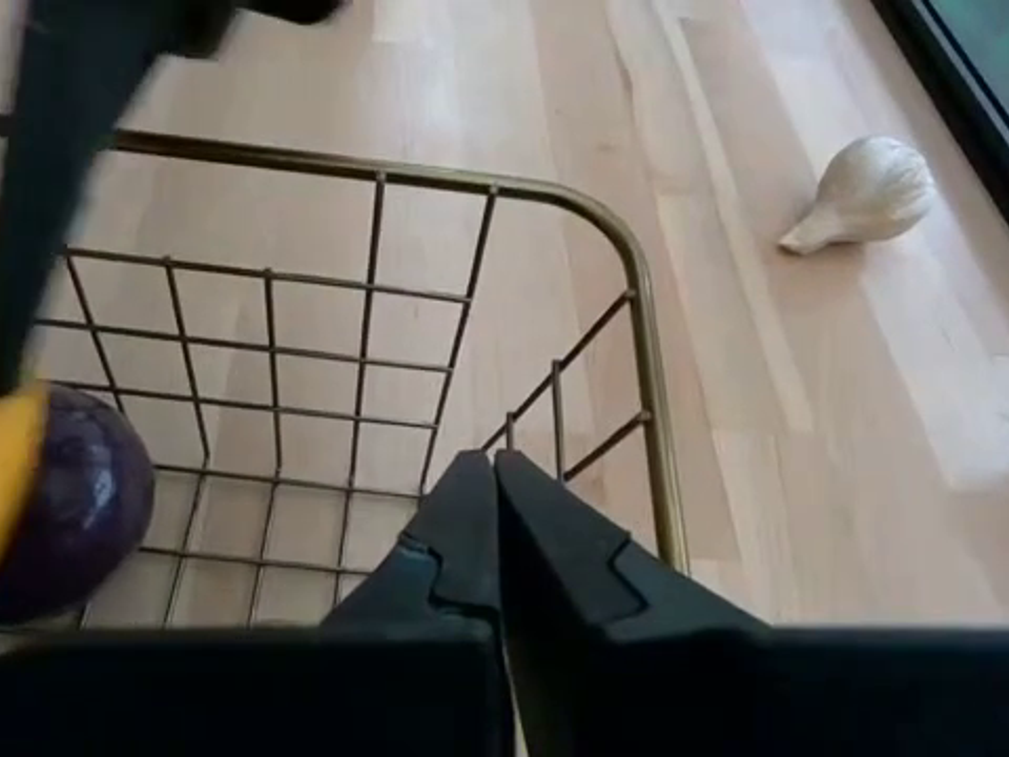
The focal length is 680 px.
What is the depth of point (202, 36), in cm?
12.6
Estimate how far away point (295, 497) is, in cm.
23.5
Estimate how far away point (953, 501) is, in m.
0.262
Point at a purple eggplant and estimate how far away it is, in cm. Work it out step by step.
Position in the image: (91, 495)
Edges: (42, 615), (115, 411)
Span in pixels = sqrt((115 - 42)^2 + (615 - 411)^2) = 217 px
Physical span: about 5.8 cm
Distance from the camera = focal length * physical span / span in pixels = 680 * 5.8 / 217 = 18.2 cm
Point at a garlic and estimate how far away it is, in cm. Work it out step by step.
Position in the image: (875, 188)
Edges: (821, 180), (902, 232)
Span in pixels = sqrt((902 - 821)^2 + (232 - 180)^2) = 96 px
Physical span: about 4.2 cm
Distance from the camera = focal length * physical span / span in pixels = 680 * 4.2 / 96 = 29.8 cm
